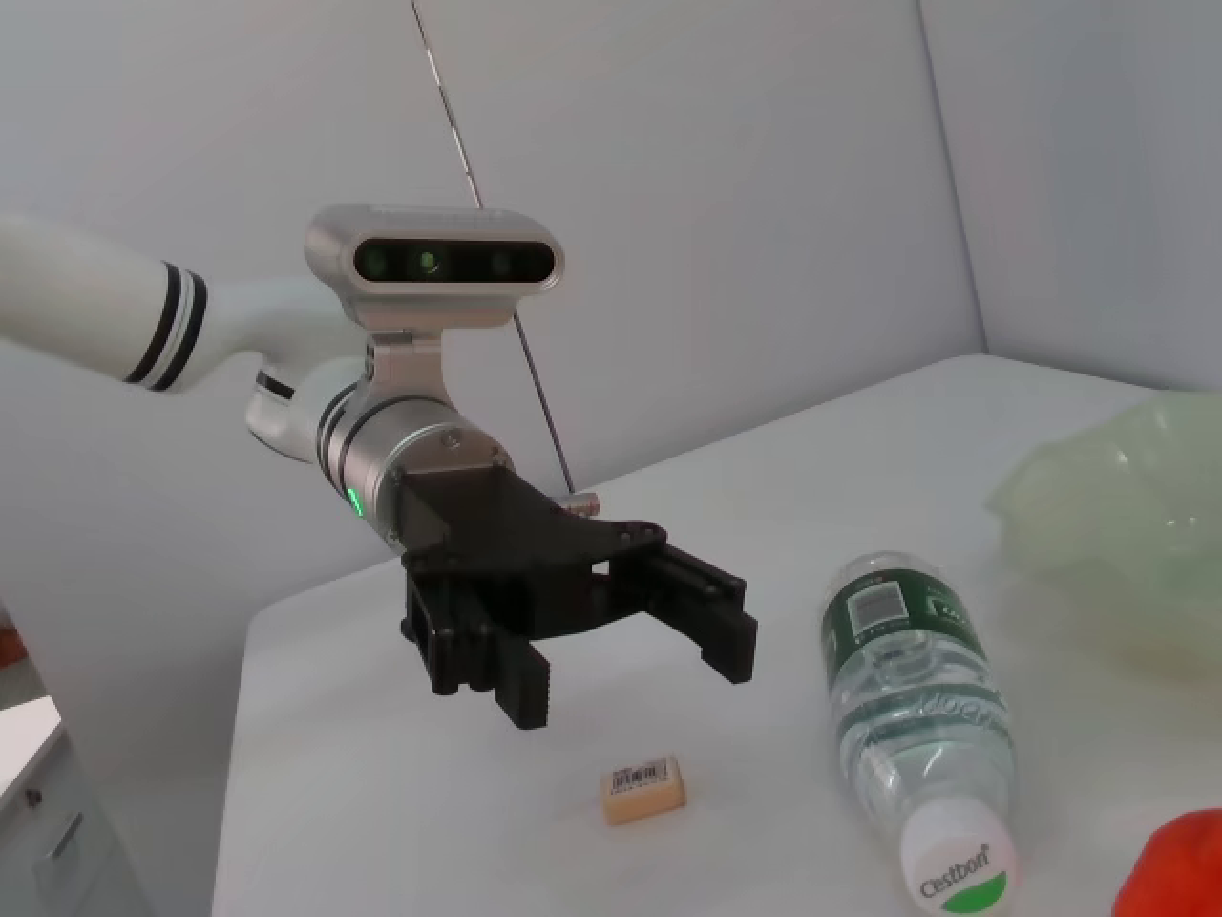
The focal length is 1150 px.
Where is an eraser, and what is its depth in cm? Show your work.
Location: (644, 788)
Endpoints: (602, 801), (683, 779)
Size in pixels = sqrt((683 - 602)^2 + (801 - 779)^2) = 84 px
Actual size ≈ 3.3 cm
Depth = focal length * actual size / size in pixels = 1150 * 3.3 / 84 = 45.2 cm
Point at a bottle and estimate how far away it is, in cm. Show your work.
Location: (915, 698)
Endpoints: (835, 748), (1009, 724)
Size in pixels = sqrt((1009 - 835)^2 + (748 - 724)^2) = 176 px
Actual size ≈ 5.8 cm
Depth = focal length * actual size / size in pixels = 1150 * 5.8 / 176 = 37.9 cm
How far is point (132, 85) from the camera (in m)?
0.756
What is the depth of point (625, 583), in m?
0.373
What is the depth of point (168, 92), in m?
0.764
